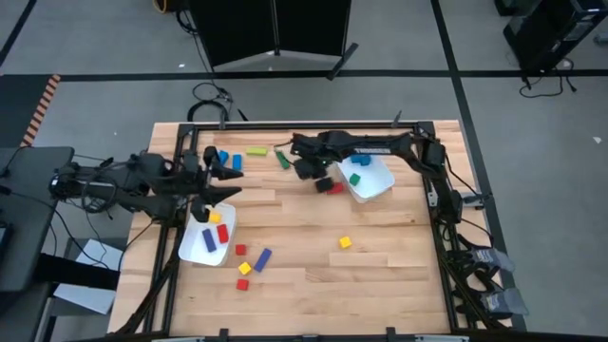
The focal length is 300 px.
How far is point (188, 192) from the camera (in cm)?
69.2
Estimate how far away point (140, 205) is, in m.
0.879
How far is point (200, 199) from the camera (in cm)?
64.2
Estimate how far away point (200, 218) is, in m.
0.657
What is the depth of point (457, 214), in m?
0.913
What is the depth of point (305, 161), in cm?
93.8
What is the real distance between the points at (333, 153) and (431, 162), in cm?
24.0
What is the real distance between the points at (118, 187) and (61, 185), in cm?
18.3
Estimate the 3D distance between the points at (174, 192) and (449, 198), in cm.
73.7
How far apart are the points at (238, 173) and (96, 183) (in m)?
0.344
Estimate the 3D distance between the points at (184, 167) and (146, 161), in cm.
7.6
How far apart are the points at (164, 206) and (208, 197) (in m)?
0.326
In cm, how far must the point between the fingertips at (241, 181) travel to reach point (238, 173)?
2.3
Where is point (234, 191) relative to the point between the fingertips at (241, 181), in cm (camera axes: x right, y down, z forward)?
-1.3, 2.1, -1.9
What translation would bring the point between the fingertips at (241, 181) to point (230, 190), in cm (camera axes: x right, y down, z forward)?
-2.1, 1.8, -2.5
